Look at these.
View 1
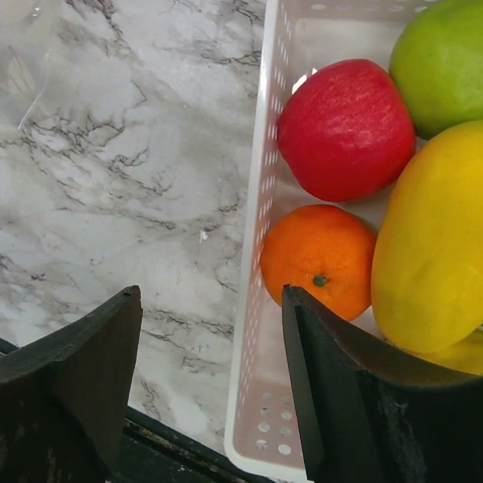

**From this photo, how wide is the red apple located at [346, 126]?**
6.5 cm.

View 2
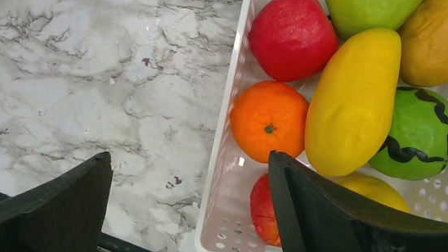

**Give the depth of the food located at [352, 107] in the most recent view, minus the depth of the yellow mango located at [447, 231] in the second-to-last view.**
5.1 cm.

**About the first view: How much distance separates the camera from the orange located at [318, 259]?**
21.9 cm.

